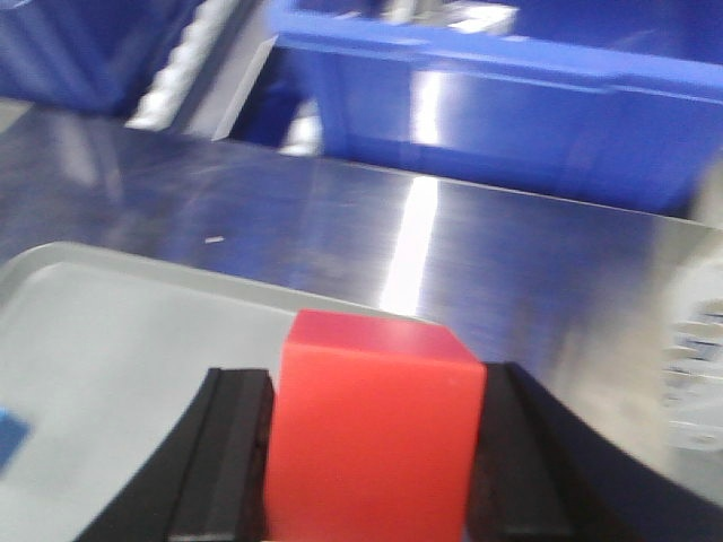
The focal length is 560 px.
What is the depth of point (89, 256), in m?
0.441
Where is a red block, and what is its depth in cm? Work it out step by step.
Position in the image: (375, 424)
Opposite edges: (273, 423), (475, 445)
Apparent size = sqrt((475 - 273)**2 + (445 - 423)**2) = 203 px
True size ~ 3.3 cm
Distance = focal length * true size / apparent size = 560 * 3.3 / 203 = 9.1 cm
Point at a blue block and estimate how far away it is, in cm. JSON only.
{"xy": [14, 429], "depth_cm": 36.5}
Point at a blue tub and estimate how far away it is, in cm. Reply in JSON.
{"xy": [593, 104], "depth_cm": 36.9}
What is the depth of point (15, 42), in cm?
46.7
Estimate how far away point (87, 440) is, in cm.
37.0
